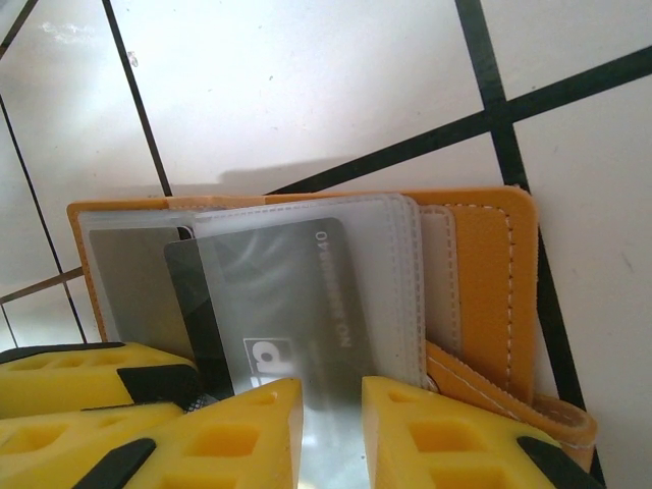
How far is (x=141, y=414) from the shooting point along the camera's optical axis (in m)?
0.09

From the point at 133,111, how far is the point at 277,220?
7.7 centimetres

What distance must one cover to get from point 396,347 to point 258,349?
0.04 metres

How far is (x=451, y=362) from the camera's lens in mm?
81

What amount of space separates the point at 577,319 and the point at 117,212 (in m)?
0.12

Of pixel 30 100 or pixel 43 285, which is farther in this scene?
pixel 43 285

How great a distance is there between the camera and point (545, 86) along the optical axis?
66mm

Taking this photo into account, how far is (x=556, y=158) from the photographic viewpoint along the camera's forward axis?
0.07 metres

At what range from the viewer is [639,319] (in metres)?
0.07

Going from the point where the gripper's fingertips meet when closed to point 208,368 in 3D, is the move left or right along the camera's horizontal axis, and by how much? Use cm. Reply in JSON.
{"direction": "left", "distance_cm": 3.6}

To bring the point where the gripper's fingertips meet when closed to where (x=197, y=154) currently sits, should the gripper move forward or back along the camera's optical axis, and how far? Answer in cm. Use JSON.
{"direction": "forward", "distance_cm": 2.4}

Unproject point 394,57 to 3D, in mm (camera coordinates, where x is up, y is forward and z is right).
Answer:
(38, 79, 14)

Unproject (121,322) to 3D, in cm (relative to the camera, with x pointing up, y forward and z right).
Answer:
(-2.5, 13.7, -7.0)

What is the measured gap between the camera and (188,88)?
4.44 inches

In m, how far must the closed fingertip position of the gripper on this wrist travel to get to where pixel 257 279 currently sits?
0.03

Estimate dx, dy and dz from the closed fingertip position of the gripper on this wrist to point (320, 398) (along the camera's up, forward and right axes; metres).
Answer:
(-0.002, 0.005, -0.003)

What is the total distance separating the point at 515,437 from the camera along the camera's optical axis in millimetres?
62

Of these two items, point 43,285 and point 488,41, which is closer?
point 488,41

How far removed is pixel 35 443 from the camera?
0.08m

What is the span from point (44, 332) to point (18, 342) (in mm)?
47

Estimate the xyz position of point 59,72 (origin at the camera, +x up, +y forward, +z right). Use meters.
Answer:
(0.066, 0.149, -0.100)

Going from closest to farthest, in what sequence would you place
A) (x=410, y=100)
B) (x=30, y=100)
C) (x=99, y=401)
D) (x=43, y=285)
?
(x=410, y=100) → (x=99, y=401) → (x=30, y=100) → (x=43, y=285)

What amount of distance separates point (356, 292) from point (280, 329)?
0.02 meters

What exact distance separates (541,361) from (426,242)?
0.03m

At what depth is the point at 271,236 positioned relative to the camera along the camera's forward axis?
9.0 centimetres

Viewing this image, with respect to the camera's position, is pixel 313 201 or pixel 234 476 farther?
pixel 313 201

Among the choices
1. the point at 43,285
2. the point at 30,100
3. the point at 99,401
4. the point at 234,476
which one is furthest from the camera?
the point at 43,285
